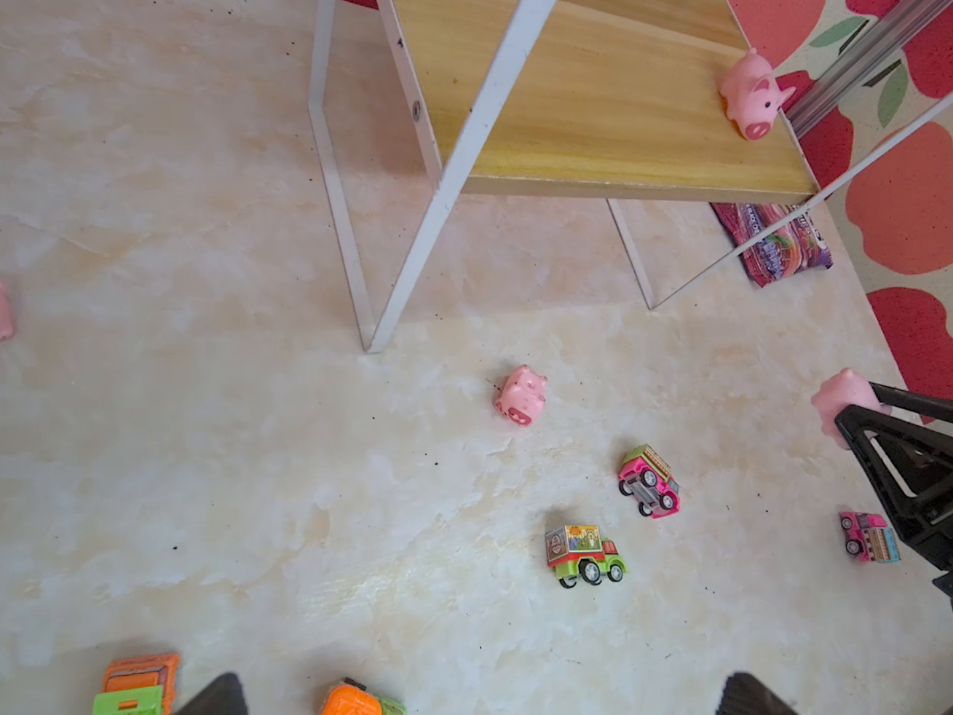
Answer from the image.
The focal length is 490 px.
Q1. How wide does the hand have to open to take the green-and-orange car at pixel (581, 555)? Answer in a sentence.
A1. From the image, the width of the green-and-orange car at pixel (581, 555) is estimated at 49 mm.

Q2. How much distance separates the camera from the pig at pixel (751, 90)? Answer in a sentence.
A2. As far as I can tell, the pig at pixel (751, 90) is 304 mm from the camera.

